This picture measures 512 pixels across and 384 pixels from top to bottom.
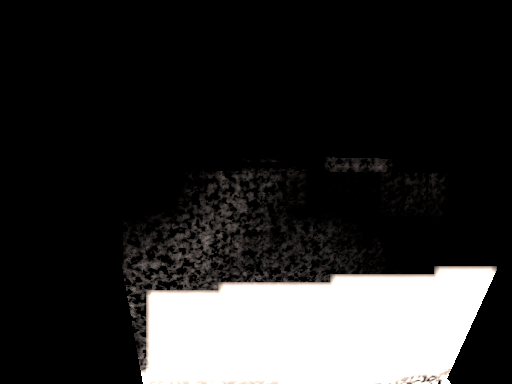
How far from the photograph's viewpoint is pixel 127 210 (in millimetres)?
1321

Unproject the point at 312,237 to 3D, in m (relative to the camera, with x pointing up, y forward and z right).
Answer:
(-0.349, 1.588, 0.433)

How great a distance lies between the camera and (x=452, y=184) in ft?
5.351

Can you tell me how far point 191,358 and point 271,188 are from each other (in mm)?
1638

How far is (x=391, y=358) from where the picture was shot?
2192mm

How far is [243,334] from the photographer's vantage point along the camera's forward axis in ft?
5.851

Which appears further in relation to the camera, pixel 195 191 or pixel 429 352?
pixel 429 352

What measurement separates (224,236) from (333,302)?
46.22 inches

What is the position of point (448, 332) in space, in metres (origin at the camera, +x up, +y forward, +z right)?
(-1.494, 2.202, 2.047)

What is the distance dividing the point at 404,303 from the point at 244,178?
77.51 inches

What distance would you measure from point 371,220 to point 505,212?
4.209 feet

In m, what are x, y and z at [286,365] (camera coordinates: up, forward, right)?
(-1.662, 1.983, 0.292)

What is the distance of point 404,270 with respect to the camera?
6.020 ft

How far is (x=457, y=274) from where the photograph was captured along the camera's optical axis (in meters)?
1.951

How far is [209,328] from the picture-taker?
1708 millimetres

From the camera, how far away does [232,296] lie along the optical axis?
1645 mm

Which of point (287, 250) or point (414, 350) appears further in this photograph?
point (414, 350)

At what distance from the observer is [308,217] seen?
153.0 cm

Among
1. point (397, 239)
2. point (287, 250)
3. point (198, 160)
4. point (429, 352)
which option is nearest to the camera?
point (198, 160)

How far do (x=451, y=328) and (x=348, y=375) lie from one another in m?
1.198

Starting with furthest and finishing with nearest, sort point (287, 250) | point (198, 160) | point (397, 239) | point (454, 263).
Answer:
point (454, 263) > point (397, 239) > point (287, 250) > point (198, 160)

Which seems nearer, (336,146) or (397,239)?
(397,239)

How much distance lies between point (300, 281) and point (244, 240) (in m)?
0.619
